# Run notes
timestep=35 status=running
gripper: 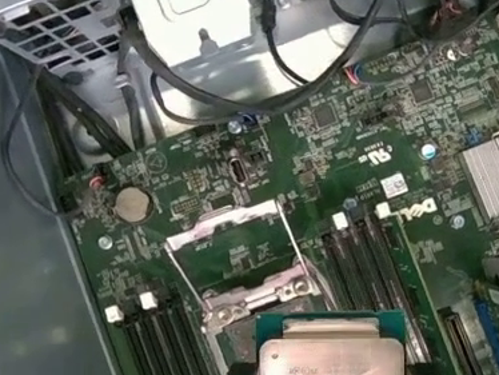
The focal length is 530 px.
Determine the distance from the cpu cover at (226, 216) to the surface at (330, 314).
roughly 11.0 centimetres
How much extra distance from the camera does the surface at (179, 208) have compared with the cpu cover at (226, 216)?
roughly 4.9 centimetres
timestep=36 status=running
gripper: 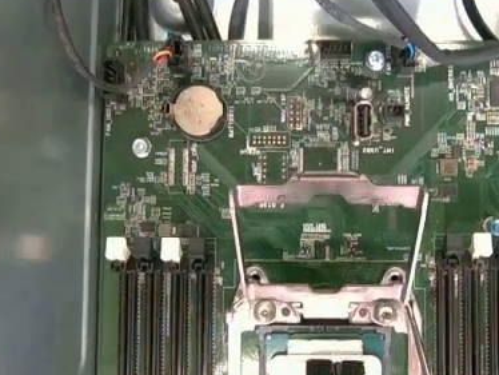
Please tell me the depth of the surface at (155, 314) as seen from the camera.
roughly 21.2 centimetres
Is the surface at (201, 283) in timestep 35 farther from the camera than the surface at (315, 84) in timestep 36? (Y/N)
Y
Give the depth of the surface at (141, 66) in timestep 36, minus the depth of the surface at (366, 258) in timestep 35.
-7.5 centimetres
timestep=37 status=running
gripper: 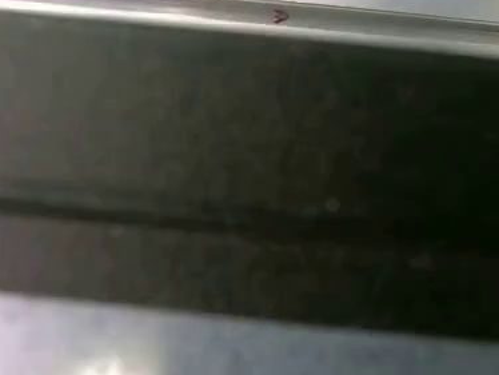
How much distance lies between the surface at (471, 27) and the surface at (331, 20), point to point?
roughly 5.4 centimetres
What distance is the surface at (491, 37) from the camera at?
roughly 19.5 centimetres
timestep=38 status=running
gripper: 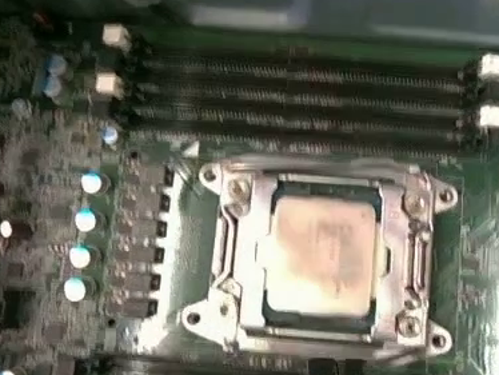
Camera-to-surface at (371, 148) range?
roughly 20.8 centimetres
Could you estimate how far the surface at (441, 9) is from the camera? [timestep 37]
roughly 19.7 centimetres
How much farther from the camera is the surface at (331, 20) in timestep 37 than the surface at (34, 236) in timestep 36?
2.7 centimetres
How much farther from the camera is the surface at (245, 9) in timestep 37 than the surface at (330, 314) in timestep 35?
4.3 centimetres
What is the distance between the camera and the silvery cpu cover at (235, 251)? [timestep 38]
roughly 20.5 centimetres
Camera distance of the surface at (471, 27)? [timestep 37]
roughly 19.6 centimetres
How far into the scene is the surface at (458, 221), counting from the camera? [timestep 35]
roughly 29.4 centimetres
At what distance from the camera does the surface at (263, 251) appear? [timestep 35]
roughly 30.7 centimetres
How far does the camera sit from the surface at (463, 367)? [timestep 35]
roughly 28.9 centimetres
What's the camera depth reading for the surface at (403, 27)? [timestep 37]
roughly 19.9 centimetres
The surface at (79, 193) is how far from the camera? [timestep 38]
roughly 22.0 centimetres
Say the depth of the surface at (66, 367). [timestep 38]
roughly 19.2 centimetres
